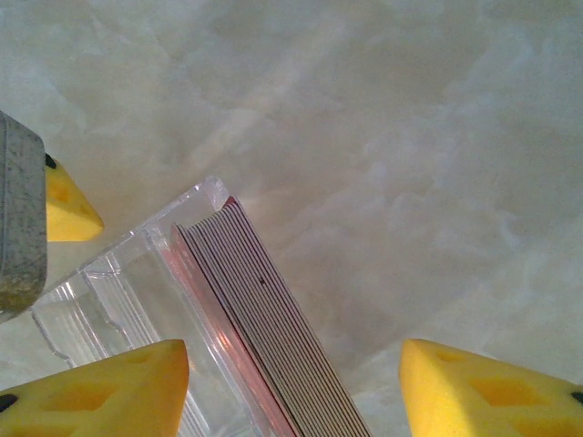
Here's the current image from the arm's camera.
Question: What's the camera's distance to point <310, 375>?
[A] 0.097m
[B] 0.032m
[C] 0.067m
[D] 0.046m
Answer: [A]

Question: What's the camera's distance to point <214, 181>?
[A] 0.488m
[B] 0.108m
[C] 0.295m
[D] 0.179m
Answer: [D]

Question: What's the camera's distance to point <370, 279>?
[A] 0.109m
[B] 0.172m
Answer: [B]

